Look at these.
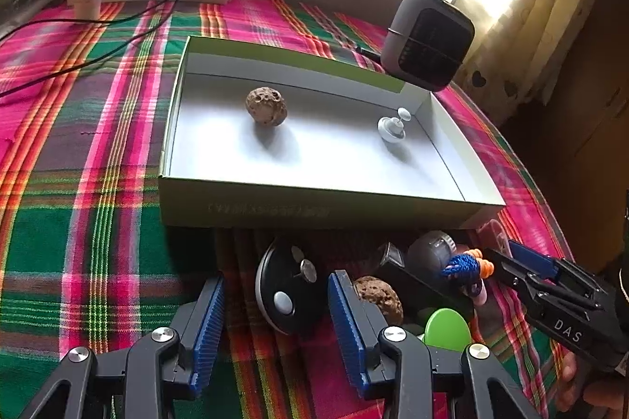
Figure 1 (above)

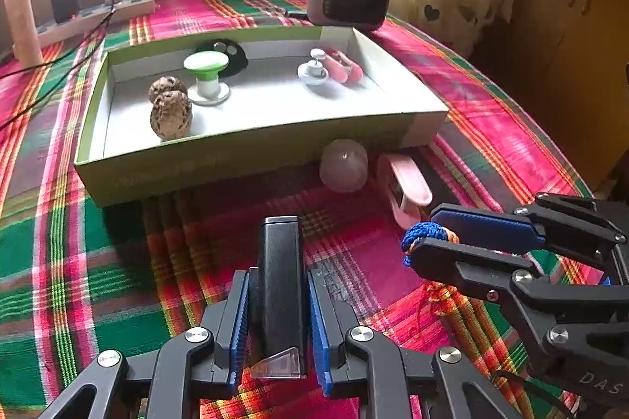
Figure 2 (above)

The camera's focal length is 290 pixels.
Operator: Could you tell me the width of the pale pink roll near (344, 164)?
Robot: About 27 millimeters across.
